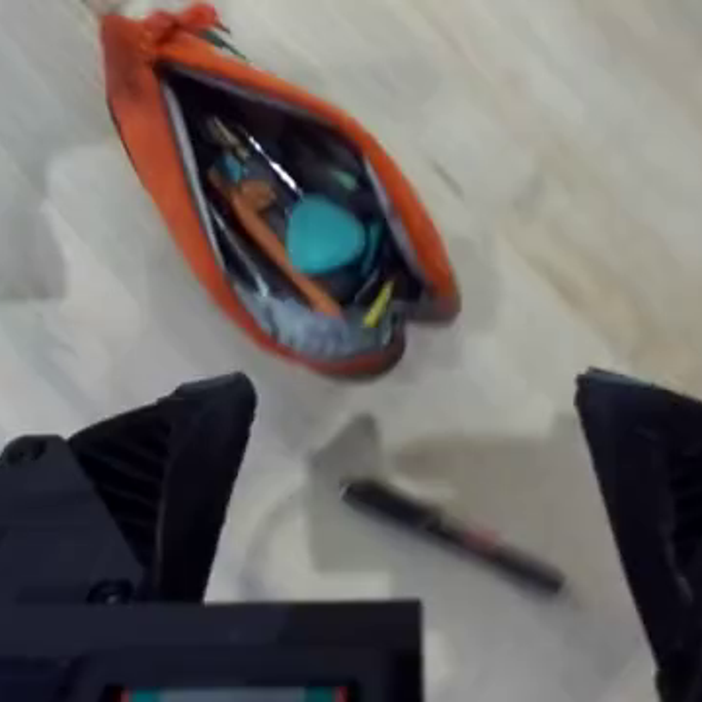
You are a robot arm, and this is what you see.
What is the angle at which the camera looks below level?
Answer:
83 degrees
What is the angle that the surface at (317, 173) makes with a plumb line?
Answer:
83 degrees
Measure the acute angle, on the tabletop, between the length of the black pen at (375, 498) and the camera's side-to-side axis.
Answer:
24 degrees
